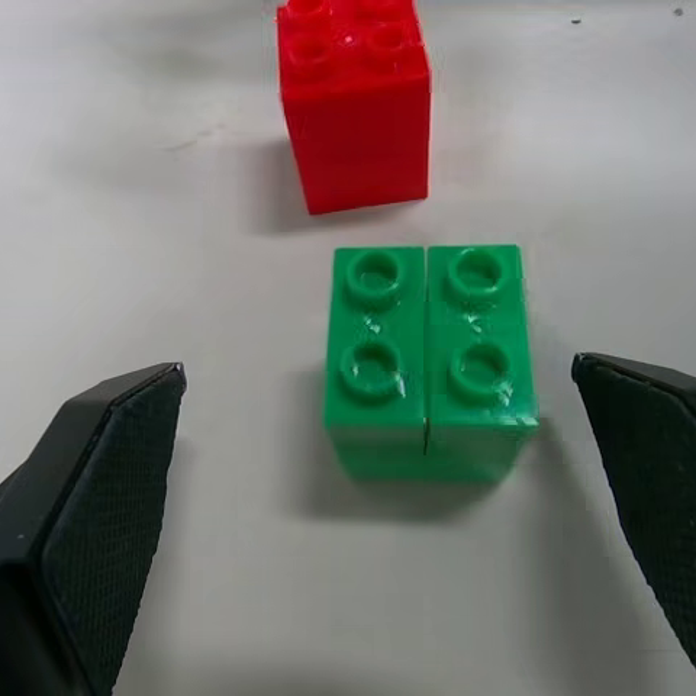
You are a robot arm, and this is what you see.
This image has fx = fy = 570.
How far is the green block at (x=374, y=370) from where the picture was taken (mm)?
Roughly 90 millimetres.

